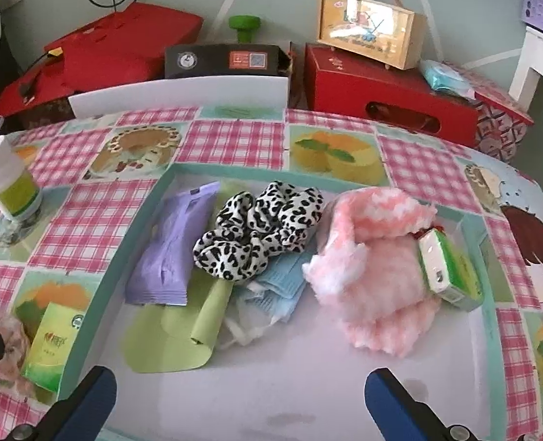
Estimate the camera's range to the pale blue cloth near [277, 289]. Roughly is fine.
194 millimeters.
Depth to the tray floor near [281, 405], please. Roughly is fine.
156 millimeters.
What distance is there between the fluffy pink cloth near [374, 269] and the surface at [312, 347]? Roughly is fine.
65 millimeters.
If you measured straight from the leopard-print scrunchie near [257, 230] to the surface at [185, 409] with a ruler, what would you get? Roughly is fine.
126 millimeters.
Compute the depth of the surface at [3, 233] in camera coordinates. Roughly is fine.
256 millimeters.
What depth does the camera see the surface at [312, 347] at? Roughly is fine.
183 millimeters.
Find the distance between the purple packet near [170, 250] and the camera. Roughly is fine.
196 millimeters.
Check: the leopard-print scrunchie near [257, 230] nearer than 80 millimeters to camera? Reply YES or NO.
NO.
